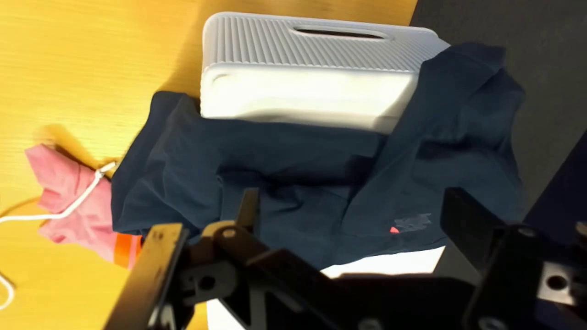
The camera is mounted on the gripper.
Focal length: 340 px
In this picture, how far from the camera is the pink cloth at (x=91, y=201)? 444 mm from the camera.
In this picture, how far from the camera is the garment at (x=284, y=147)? 282 mm from the camera.
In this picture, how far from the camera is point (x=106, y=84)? 393 mm from the camera.
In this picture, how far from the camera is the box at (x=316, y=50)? 295 mm from the camera.
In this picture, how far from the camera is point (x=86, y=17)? 356 mm from the camera.
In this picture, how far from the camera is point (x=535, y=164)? 1598 mm from the camera.
